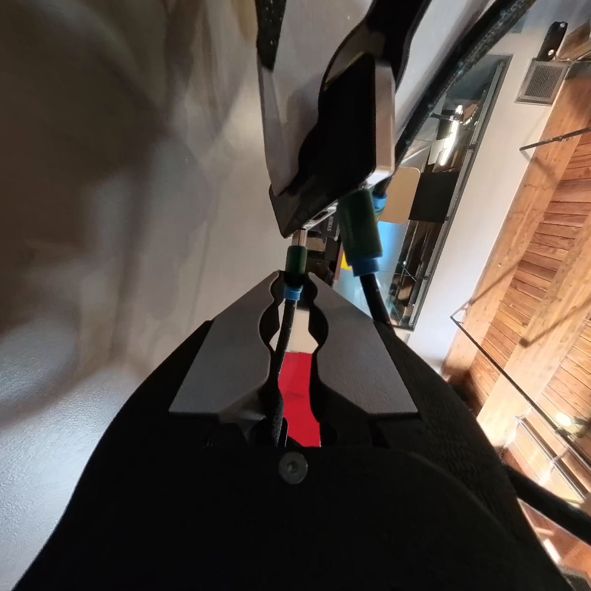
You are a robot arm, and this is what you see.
depth at the spot at (x=415, y=324): 4.21 metres
spatial distance the spot at (x=530, y=58) to the spot at (x=102, y=370): 4.75 metres
the spot at (x=551, y=300) observed depth: 2.53 metres
estimated 3D distance, the spot at (x=551, y=300) to the spot at (x=415, y=324): 1.83 metres
sensor-to-spot at (x=487, y=112) distance: 3.13 metres
the spot at (x=240, y=6) camera depth: 0.14 metres
